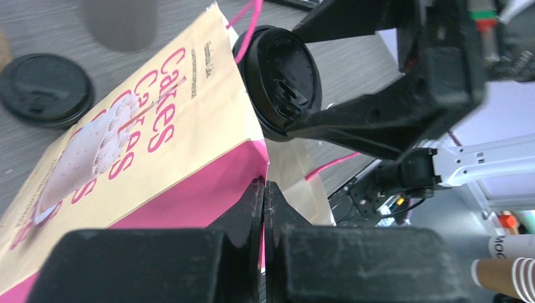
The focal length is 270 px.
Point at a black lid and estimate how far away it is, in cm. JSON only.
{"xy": [47, 94], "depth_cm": 29.9}
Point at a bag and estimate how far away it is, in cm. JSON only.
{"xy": [162, 151], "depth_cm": 15.8}
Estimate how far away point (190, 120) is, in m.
0.16
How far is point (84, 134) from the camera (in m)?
0.26
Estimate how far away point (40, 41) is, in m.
0.40
